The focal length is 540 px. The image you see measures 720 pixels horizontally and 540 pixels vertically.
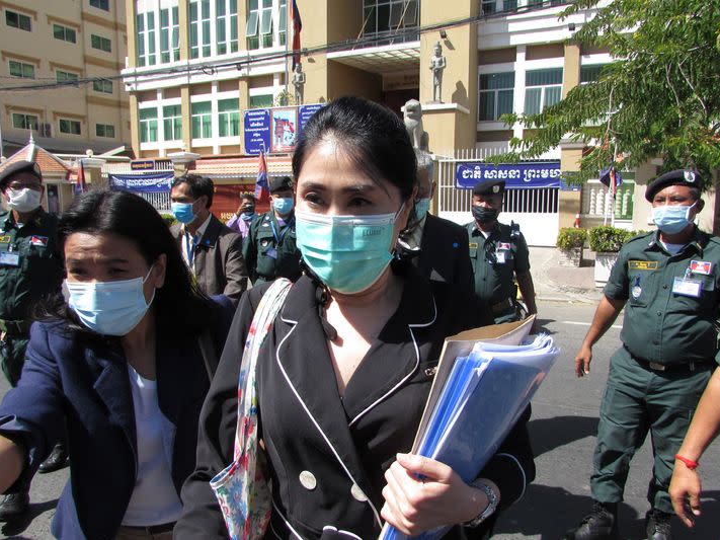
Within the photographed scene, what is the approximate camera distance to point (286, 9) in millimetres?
27891

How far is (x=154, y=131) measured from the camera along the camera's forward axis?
33705 millimetres

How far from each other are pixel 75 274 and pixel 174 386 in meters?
0.52

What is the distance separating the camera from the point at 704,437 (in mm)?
2046

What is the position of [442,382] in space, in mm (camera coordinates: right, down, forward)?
(160, 220, 1058)

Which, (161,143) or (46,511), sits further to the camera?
(161,143)

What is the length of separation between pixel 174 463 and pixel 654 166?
14.8 metres

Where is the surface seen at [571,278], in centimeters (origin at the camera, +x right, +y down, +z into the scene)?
(464, 18, 1188)

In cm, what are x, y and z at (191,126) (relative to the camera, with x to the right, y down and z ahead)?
(-996, -851, 3192)

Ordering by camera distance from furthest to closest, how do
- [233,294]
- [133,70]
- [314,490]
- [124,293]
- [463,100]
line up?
[133,70]
[463,100]
[233,294]
[124,293]
[314,490]

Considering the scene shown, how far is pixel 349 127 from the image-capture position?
52.4 inches

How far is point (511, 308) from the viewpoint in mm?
4671

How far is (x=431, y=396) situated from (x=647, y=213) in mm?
14586

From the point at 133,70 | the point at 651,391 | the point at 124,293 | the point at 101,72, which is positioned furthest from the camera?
the point at 101,72

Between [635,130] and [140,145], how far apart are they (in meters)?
32.6

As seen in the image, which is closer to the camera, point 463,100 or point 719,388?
point 719,388

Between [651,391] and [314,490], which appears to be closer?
[314,490]

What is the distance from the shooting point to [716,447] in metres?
4.00

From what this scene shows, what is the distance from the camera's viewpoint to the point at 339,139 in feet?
4.35

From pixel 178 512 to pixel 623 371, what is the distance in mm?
2657

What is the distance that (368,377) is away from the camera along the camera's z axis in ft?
4.25

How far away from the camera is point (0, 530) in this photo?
319 centimetres

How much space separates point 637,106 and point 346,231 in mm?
7311
